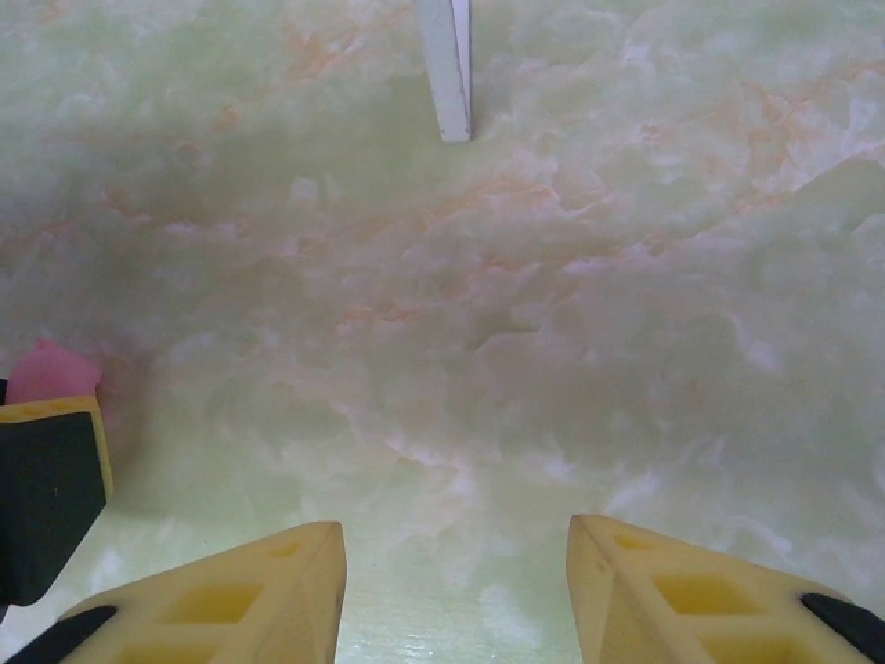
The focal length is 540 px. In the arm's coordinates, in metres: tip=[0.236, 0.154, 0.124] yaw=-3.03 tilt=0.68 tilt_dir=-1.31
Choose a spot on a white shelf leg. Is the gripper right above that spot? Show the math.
White shelf leg: pixel (445, 69)
Going straight down, the gripper lands at: (494, 500)
Gap right in the image: about -0.007 m
Gap up in the image: about 0.147 m
Image right, in the arm's axes = (cos(yaw), sin(yaw)) = (cos(-3.03), sin(-3.03)) = (-0.994, -0.111)
Image up, in the arm's axes = (-sin(yaw), cos(yaw)) = (0.111, -0.994)
Move = gap right * image right + gap up * image up = -0.007 * (-0.994, -0.111) + 0.147 * (0.111, -0.994) = (0.023, -0.145) m
New position = tip + move = (0.236, 0.154) + (0.023, -0.145) = (0.259, 0.009) m
Length of the move = sqrt(0.023^2 + (-0.145)^2) = 0.147 m
Lined up (within 0.02 m)? 0.147 >= 0.02, so no
